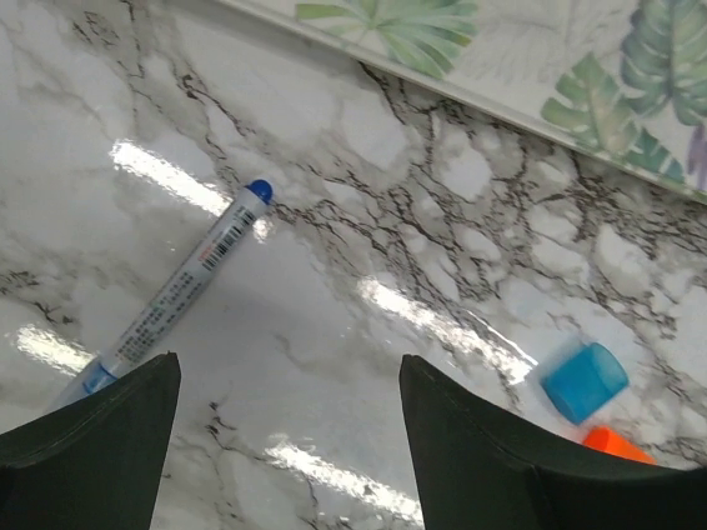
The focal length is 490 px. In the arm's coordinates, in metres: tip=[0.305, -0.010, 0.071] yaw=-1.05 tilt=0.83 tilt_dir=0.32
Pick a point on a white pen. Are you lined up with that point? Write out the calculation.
White pen: at (195, 274)
Going straight down, the gripper lands at: (267, 343)
Gap right in the picture ≈ -0.028 m
Gap up in the picture ≈ 0.029 m
Picture right, in the arm's axes = (cos(yaw), sin(yaw)) = (cos(-1.05), sin(-1.05)) = (0.498, -0.867)
Picture up, in the arm's axes = (-sin(yaw), cos(yaw)) = (0.867, 0.498)
Move = gap right · picture right + gap up · picture up = -0.028 · (0.498, -0.867) + 0.029 · (0.867, 0.498) = (0.011, 0.039) m
New position = tip + move = (0.305, -0.010) + (0.011, 0.039) = (0.316, 0.029) m
Length of the move = √(0.011² + 0.039²) = 0.041 m
Lined up (within 0.02 m)? 0.041 ≥ 0.02, so no
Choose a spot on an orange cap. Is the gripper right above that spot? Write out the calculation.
Orange cap: at (602, 438)
Going straight down, the gripper lands at: (267, 343)
Gap right in the picture ≈ 0.155 m
Gap up in the picture ≈ -0.049 m
Picture right, in the arm's axes = (cos(yaw), sin(yaw)) = (cos(-1.05), sin(-1.05)) = (0.498, -0.867)
Picture up, in the arm's axes = (-sin(yaw), cos(yaw)) = (0.867, 0.498)
Move = gap right · picture right + gap up · picture up = 0.155 · (0.498, -0.867) + (-0.049) · (0.867, 0.498) = (0.035, -0.159) m
New position = tip + move = (0.305, -0.010) + (0.035, -0.159) = (0.340, -0.169) m
Length of the move = √(0.035² + (-0.159)²) = 0.163 m
Lined up (within 0.02 m)? 0.163 ≥ 0.02, so no
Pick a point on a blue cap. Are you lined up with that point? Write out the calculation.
Blue cap: at (586, 381)
Going straight down, the gripper lands at: (267, 343)
Gap right in the picture ≈ 0.140 m
Gap up in the picture ≈ -0.020 m
Picture right, in the arm's axes = (cos(yaw), sin(yaw)) = (cos(-1.05), sin(-1.05)) = (0.498, -0.867)
Picture up, in the arm's axes = (-sin(yaw), cos(yaw)) = (0.867, 0.498)
Move = gap right · picture right + gap up · picture up = 0.140 · (0.498, -0.867) + (-0.020) · (0.867, 0.498) = (0.052, -0.131) m
New position = tip + move = (0.305, -0.010) + (0.052, -0.131) = (0.357, -0.141) m
Length of the move = √(0.052² + (-0.131)²) = 0.141 m
Lined up (within 0.02 m)? 0.141 ≥ 0.02, so no
